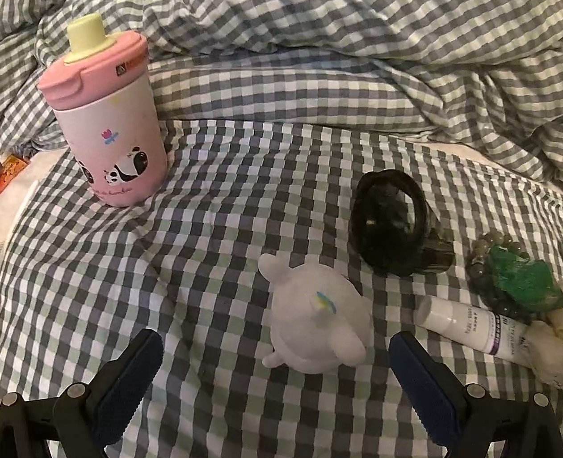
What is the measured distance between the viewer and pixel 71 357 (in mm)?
123

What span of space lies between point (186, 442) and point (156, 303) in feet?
0.270

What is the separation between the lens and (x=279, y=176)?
21.8 centimetres

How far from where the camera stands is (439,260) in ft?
0.498

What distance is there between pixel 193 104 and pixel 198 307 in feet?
0.629

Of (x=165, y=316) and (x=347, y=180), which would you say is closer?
(x=165, y=316)

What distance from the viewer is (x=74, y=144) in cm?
15.8

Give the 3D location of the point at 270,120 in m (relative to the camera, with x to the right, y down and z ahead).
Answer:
(-0.010, -0.104, 0.251)

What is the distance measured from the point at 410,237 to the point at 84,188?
0.279 metres

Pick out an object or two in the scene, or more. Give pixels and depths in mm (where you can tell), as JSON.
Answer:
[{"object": "bunched checked duvet", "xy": [352, 36], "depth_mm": 189}, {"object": "white plush toy", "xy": [319, 312], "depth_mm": 90}, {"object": "white tube", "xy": [468, 323], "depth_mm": 130}, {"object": "bead bracelet", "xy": [478, 273]}, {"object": "black holder", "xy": [392, 222], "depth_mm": 160}, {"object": "pink panda bottle", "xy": [107, 112], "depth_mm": 146}]

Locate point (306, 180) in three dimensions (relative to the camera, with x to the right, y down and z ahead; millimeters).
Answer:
(19, -38, 215)

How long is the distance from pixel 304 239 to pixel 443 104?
21.7 cm

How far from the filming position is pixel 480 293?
0.154 metres

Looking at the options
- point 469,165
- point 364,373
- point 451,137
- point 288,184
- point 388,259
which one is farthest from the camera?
point 451,137

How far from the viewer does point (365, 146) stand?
0.240 m

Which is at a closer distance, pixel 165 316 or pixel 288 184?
pixel 165 316

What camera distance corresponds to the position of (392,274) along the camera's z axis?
16.6cm

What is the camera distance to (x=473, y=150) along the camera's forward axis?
10.26 inches
